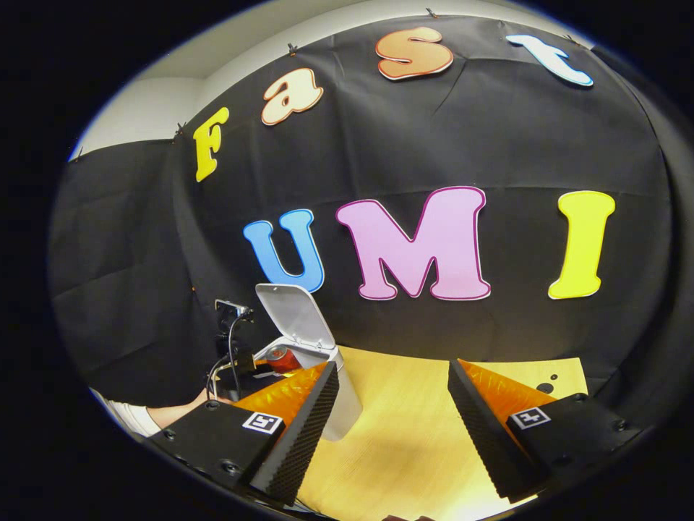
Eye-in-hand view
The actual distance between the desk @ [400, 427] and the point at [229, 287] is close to 981mm.
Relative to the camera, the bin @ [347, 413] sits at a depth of 486mm.
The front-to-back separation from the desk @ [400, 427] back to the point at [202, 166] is 372mm.
